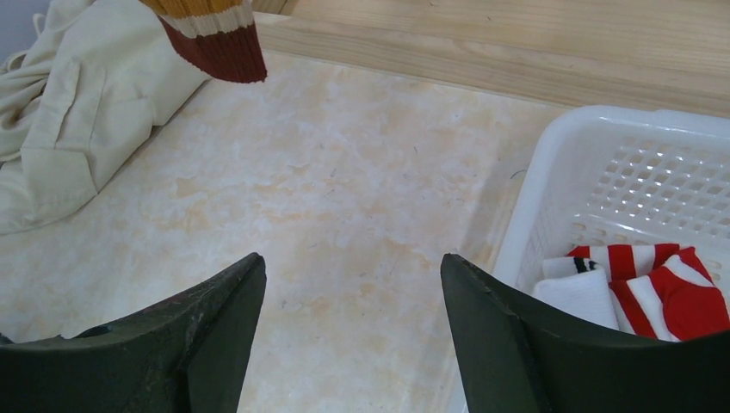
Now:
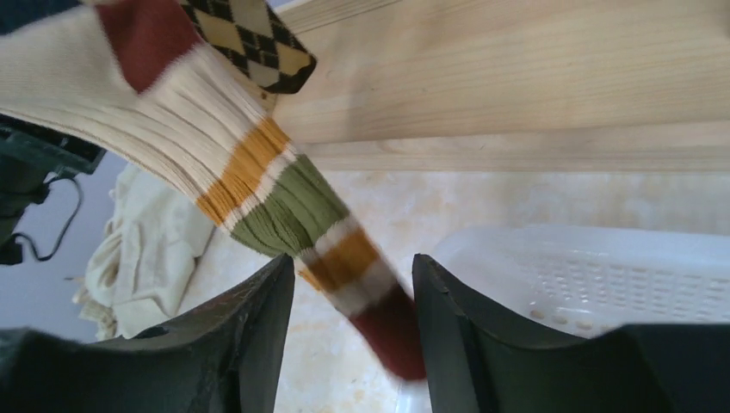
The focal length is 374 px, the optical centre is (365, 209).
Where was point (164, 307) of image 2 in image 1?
[95, 171]
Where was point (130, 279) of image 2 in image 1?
[53, 124]
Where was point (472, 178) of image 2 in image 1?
[527, 105]
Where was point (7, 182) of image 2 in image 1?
moved
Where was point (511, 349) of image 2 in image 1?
on the gripper
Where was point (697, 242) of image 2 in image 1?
out of view
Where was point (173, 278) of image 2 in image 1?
[118, 140]
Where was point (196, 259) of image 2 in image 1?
[155, 128]
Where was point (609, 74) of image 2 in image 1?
[668, 48]
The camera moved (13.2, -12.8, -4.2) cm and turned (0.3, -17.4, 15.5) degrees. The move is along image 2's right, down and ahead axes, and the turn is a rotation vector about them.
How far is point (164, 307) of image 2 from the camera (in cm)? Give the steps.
In image 1: (95, 171)
Lens distortion: small
With the camera's turn undone = (95, 171) rotated by (-0.3, 17.4, -15.5) degrees = (239, 227)
Disparity in y = 227 - 307 = -80 px
Pixels from centre = 227 - 209 = 18 px
Depth = (focal length * move down - pixels from centre * move ahead) / disparity = (374 * (-12.8) - 18 * (-4.2)) / (-80) = (-4787.2 - (-75.6)) / (-80) = -4711.6 / (-80) = 58.9 cm
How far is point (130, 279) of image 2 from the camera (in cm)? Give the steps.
In image 1: (53, 124)
Lens distortion: small
With the camera's turn undone = (53, 124) rotated by (-0.3, 17.4, -15.5) degrees = (201, 198)
Disparity in y = 198 - 279 = -81 px
Pixels from centre = 198 - 209 = -11 px
Depth = (focal length * move down - pixels from centre * move ahead) / disparity = (374 * (-12.8) - (-11) * (-4.2)) / (-81) = (-4787.2 - 46.2) / (-81) = -4833.4 / (-81) = 59.7 cm
